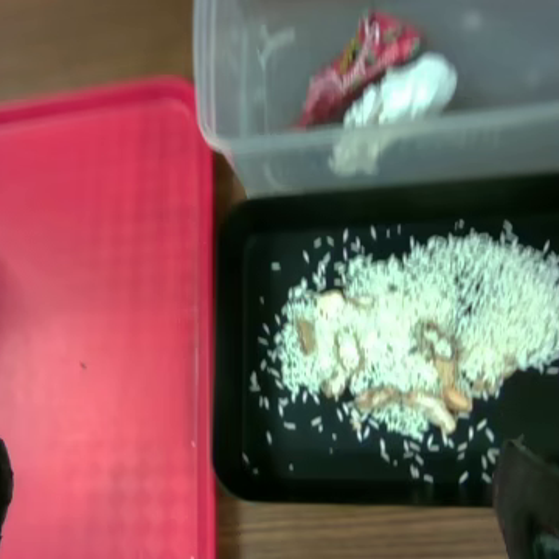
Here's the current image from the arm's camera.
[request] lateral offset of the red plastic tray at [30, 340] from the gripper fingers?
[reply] 0.168m to the left
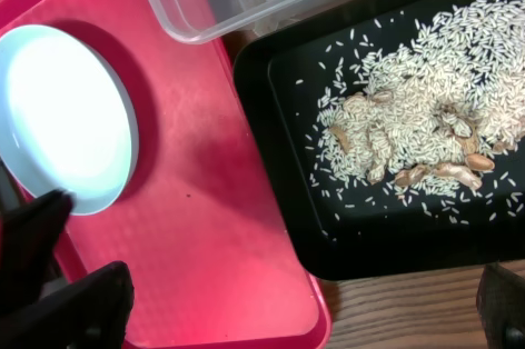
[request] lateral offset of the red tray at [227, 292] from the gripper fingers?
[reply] 0.079m to the left
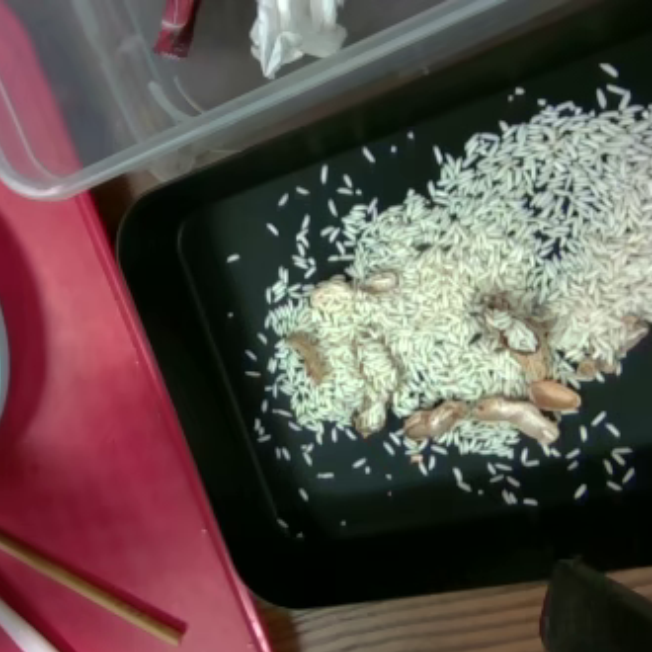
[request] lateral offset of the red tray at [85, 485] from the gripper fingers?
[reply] 0.081m to the left
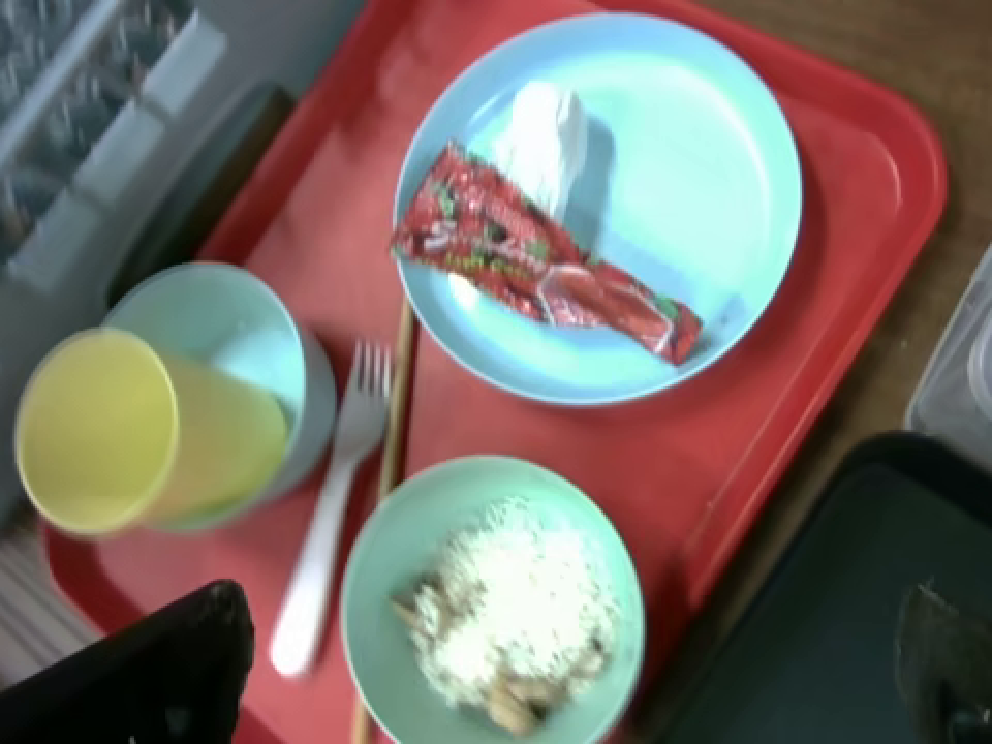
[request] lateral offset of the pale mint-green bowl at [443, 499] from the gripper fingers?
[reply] 0.055m to the left
